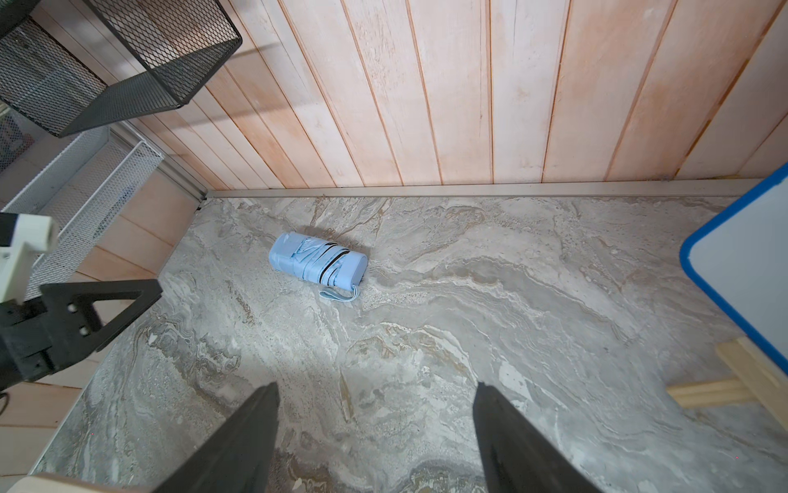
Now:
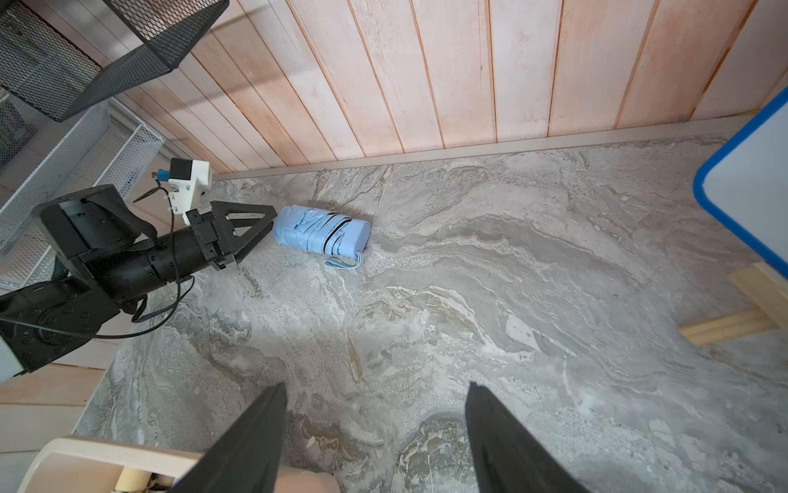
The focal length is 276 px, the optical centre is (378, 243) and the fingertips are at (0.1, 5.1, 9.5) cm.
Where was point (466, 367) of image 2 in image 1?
[459, 413]
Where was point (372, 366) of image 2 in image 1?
[364, 406]
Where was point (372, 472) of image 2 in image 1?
out of view
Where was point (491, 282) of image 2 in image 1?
[486, 325]
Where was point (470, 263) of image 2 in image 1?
[466, 304]
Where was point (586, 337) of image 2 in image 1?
[577, 390]
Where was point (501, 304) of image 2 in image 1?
[495, 350]
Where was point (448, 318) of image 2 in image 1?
[442, 360]
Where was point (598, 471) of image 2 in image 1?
out of view
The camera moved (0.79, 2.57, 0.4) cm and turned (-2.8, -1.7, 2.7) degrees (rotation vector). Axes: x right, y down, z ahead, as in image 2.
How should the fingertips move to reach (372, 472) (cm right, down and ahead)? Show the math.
In image 1: out of view, so can't triangulate
Estimated depth ≈ 27.6 cm
Right of the camera ≈ -0.6 cm
Down from the camera ≈ 21.4 cm
From the fingertips = (right, down, depth) − fingertips = (-0.6, 21.4, 27.6) − (0.1, 5.1, 9.5) = (-0.7, 16.3, 18.1) cm
Between the fingers? no
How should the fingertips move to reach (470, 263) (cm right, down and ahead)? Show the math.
In image 1: (466, 304)
Lens distortion: small, but non-square pixels can throw off triangulation
Estimated depth ≈ 32.8 cm
Right of the camera ≈ 11.0 cm
Down from the camera ≈ 2.2 cm
From the fingertips = (right, down, depth) − fingertips = (11.0, 2.2, 32.8) − (0.1, 5.1, 9.5) = (10.9, -2.9, 23.3) cm
Between the fingers? no
